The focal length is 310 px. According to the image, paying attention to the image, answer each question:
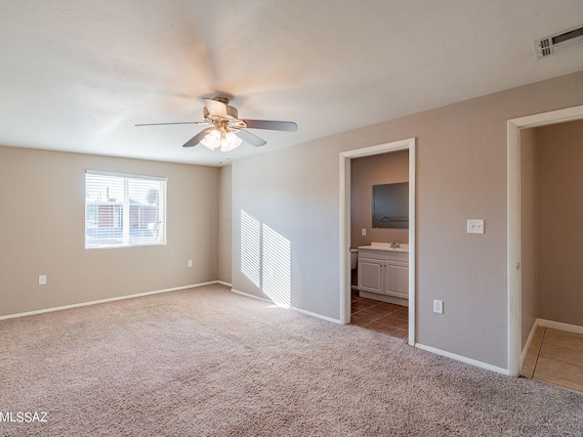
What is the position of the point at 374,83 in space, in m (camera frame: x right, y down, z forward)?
(0.65, -1.07, 2.44)

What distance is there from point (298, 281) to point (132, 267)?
9.68ft

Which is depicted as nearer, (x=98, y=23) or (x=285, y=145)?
(x=98, y=23)

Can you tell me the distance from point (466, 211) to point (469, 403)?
156 cm

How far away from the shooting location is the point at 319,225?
163 inches

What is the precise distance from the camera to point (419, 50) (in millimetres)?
1966

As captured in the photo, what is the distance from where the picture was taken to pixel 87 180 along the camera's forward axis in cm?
479

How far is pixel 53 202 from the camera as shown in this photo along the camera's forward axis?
177 inches

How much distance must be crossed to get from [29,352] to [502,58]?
4803 mm

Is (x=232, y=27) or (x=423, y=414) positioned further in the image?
(x=423, y=414)

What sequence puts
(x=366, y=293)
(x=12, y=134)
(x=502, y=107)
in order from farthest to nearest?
(x=366, y=293) → (x=12, y=134) → (x=502, y=107)

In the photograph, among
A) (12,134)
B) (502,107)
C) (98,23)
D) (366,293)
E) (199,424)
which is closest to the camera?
(98,23)

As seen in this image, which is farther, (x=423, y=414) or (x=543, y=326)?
(x=543, y=326)

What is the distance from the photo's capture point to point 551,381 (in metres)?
2.53

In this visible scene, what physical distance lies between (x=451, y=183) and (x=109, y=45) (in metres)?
2.93

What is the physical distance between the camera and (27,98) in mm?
2598

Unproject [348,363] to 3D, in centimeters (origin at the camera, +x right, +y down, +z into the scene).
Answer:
(52, 133, 281)

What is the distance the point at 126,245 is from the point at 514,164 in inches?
214

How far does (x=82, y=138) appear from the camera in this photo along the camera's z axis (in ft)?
12.7

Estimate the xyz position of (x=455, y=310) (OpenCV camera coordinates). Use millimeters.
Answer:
(1532, 864, 2903)

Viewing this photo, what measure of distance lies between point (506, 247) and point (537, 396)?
1.12m

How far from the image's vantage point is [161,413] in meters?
2.08

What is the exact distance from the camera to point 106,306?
4.65 meters
